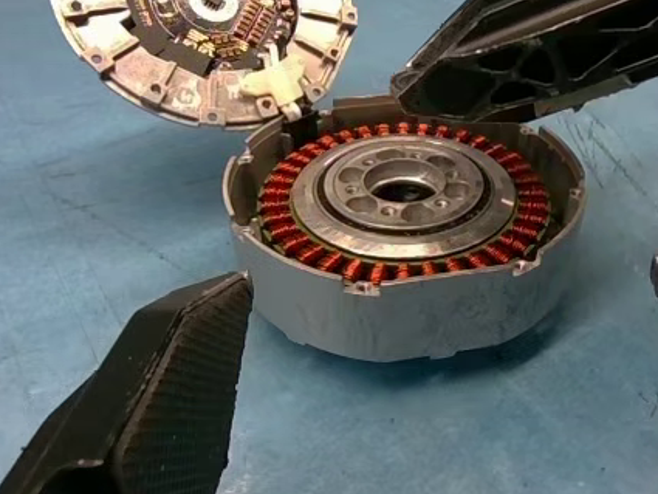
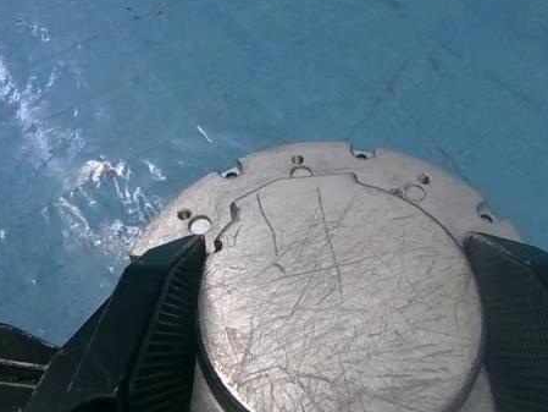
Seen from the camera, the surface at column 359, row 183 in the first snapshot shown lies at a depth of 165 mm.
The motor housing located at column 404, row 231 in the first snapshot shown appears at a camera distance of 151 mm.
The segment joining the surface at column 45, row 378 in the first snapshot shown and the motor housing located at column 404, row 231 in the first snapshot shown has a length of 98 mm.
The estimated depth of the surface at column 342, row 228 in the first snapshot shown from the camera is 154 mm.
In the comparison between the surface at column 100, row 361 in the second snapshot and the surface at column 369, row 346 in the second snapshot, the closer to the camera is the surface at column 100, row 361 in the second snapshot.
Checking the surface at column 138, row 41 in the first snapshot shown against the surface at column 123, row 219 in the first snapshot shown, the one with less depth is the surface at column 138, row 41 in the first snapshot shown.
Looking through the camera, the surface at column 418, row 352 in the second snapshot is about 86 mm away.
